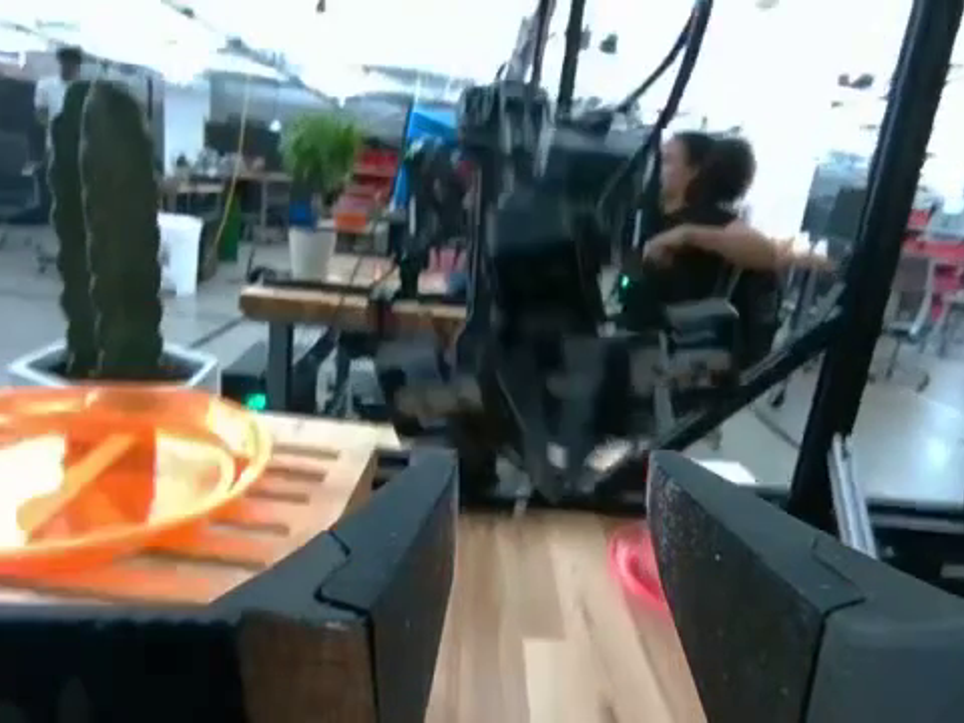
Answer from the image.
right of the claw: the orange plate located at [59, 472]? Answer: no
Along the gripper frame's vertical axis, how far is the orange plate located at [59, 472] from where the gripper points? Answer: 7.7cm down
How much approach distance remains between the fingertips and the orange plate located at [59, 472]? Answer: 13.8cm
